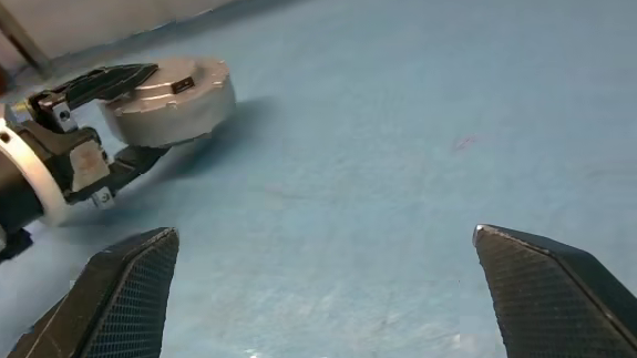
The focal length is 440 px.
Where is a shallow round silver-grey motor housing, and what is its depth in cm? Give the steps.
Position in the image: (187, 96)
Edge pixels: (112, 130), (229, 76)
Size in pixels = √((229 − 112)² + (130 − 76)²) = 129 px
Actual size ≈ 9.3 cm
Depth = focal length × actual size / size in pixels = 440 × 9.3 / 129 = 31.7 cm
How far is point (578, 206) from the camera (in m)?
0.188
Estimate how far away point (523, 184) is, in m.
0.209
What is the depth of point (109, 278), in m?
0.073
